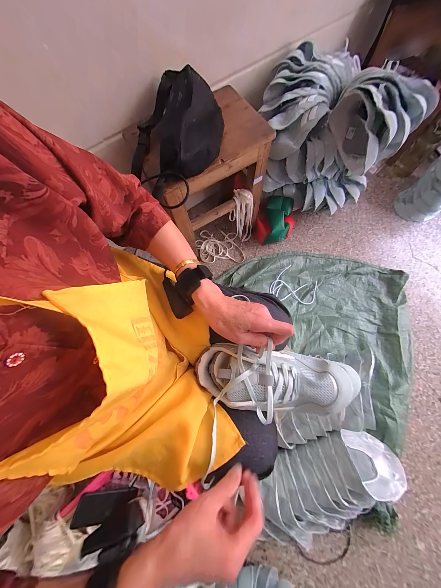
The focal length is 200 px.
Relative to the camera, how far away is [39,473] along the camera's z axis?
19.6cm

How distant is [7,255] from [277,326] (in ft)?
0.971

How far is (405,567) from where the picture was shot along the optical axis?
1.752 ft

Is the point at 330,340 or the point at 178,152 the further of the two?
the point at 330,340

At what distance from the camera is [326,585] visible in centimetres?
54.3

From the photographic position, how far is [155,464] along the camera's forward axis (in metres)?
0.320

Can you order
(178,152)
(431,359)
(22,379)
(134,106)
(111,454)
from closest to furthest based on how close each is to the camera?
1. (22,379)
2. (111,454)
3. (178,152)
4. (134,106)
5. (431,359)

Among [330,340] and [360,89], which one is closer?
[360,89]

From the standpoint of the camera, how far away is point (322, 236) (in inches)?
34.71

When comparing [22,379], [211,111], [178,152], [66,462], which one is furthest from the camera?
[211,111]

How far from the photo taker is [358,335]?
73.3cm

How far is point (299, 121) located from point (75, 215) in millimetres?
682

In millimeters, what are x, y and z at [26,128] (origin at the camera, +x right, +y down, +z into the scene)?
(-176, -150, 183)

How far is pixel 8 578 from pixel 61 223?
1.333 ft

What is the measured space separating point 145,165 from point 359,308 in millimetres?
837

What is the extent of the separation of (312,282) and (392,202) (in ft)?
1.672

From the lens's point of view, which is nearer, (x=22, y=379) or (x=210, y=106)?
(x=22, y=379)

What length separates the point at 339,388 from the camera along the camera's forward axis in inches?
12.17

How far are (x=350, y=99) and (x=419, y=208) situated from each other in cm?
52.5

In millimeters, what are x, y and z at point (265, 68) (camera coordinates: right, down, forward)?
(144, -724, 648)

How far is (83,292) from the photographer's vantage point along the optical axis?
0.210 metres

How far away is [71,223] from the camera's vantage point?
0.201 metres

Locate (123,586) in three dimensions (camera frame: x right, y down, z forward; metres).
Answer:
(-0.101, 0.302, 0.209)
